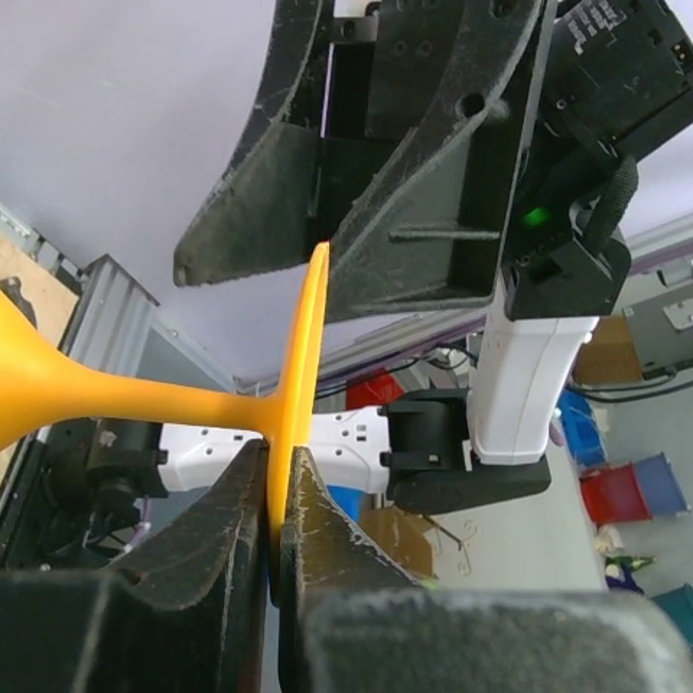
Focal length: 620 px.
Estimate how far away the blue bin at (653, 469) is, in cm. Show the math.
Actual size ≈ 23.7 cm
Opposite edges: (647, 459), (671, 514)
Apparent size = √((671 − 647)² + (514 − 459)²) = 60 px
Depth = focal length × actual size ÷ apparent size = 620 × 23.7 ÷ 60 = 244.9 cm
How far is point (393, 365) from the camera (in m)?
0.865
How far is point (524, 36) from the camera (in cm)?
18.4
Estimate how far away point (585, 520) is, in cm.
256.8
